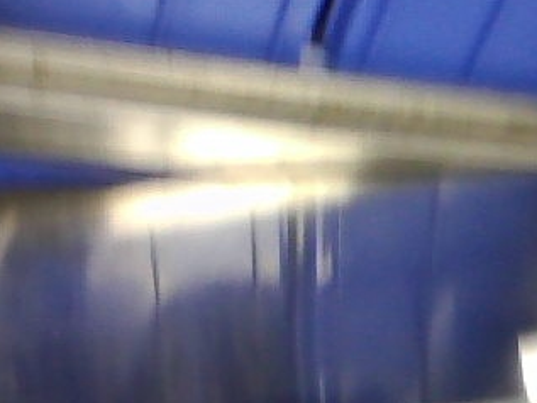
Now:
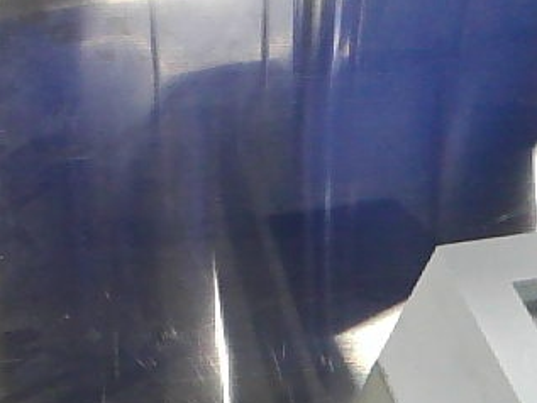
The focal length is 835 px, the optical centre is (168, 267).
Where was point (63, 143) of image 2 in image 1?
[74, 346]
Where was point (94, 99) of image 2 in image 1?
[102, 309]
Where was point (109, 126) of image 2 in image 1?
[115, 332]
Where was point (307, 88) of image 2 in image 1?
[292, 299]
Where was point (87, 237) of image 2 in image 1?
out of view
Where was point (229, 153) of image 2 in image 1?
[223, 354]
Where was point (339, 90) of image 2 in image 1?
[321, 300]
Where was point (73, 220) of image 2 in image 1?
out of view
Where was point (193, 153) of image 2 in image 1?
[191, 354]
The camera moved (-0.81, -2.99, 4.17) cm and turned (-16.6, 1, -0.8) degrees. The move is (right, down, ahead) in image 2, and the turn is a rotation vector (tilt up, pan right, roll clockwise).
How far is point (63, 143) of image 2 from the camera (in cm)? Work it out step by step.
Match in image 1: (74, 346)
Lens distortion: small
Without the rotation = (74, 346) rotated by (16.6, -1, 0.8) degrees = (58, 100)
Parallax in y = 100 − 143 = -43 px
Pixels from centre = 100 − 267 = -167 px
Depth = (focal length × move down − pixels from centre × move ahead) / parallax = (835 × (-2.99) − (-167) × 4.17) / (-43) = (-2496.65 − (-696.39)) / (-43) = -1800.26 / (-43) = 41.9 cm
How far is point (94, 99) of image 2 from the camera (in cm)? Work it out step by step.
Match in image 1: (102, 309)
Lens distortion: small
Without the rotation = (102, 309) rotated by (16.6, -1, 0.8) degrees = (86, 62)
Parallax in y = 62 − 99 = -37 px
Pixels from centre = 62 − 267 = -205 px
Depth = (focal length × move down − pixels from centre × move ahead) / parallax = (835 × (-2.99) − (-205) × 4.17) / (-37) = (-2496.65 − (-854.85)) / (-37) = -1641.8 / (-37) = 44.4 cm
